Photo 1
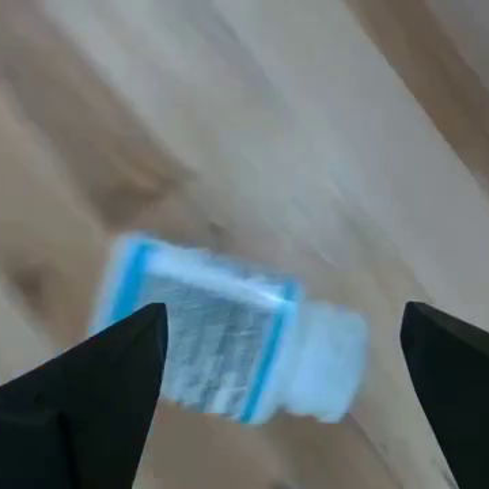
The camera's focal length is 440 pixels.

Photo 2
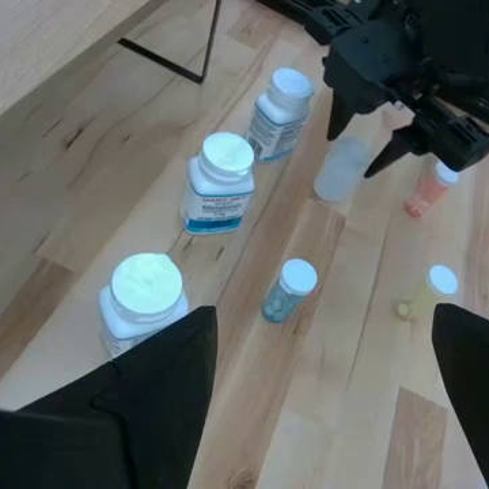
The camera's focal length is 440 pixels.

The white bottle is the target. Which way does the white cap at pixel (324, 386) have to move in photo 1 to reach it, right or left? left
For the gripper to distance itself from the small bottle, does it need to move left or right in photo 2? right
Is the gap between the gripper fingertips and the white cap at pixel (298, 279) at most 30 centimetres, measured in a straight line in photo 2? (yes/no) yes
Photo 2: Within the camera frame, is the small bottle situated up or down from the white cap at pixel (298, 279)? up
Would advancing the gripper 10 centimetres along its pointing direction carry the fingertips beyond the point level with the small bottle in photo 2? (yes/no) no
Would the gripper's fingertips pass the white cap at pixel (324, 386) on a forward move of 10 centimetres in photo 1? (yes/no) yes
